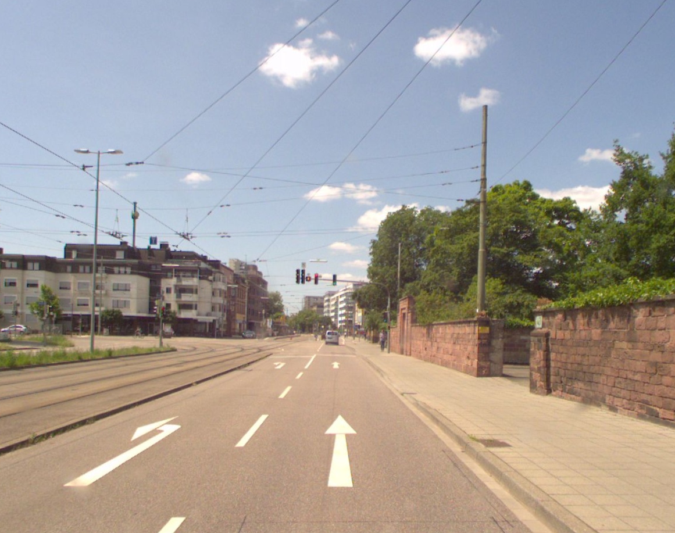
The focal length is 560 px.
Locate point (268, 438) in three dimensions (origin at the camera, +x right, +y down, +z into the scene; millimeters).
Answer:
(-1002, 2472, 7958)

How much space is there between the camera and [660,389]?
8.70 meters

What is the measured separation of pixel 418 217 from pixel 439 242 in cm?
1261

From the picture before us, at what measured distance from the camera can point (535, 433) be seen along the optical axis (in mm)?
7553

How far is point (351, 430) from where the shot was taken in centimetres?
856

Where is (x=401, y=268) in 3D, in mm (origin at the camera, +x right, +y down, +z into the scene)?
(5745, 324, 51110)

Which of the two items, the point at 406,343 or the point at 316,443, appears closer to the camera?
the point at 316,443

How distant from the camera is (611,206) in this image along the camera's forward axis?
132 ft

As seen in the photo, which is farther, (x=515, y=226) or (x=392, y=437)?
(x=515, y=226)

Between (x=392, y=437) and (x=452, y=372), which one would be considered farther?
(x=452, y=372)

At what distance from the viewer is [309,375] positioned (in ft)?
67.2

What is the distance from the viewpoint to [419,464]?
631cm

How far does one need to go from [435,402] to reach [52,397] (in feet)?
28.0

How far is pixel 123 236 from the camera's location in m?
24.8

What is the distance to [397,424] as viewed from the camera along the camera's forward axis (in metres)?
9.04

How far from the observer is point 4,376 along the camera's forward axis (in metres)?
17.0

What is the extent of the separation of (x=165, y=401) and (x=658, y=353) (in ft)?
33.0

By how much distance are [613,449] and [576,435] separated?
940mm

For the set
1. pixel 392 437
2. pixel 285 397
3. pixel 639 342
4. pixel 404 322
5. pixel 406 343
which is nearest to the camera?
pixel 392 437

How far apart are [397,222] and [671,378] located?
4714 centimetres

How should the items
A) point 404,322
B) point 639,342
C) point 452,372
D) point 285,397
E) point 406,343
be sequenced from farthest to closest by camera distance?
point 404,322
point 406,343
point 452,372
point 285,397
point 639,342

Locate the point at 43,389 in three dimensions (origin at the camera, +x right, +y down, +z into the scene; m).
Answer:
(-7.48, 3.10, 13.97)

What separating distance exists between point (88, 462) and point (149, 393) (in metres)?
7.25
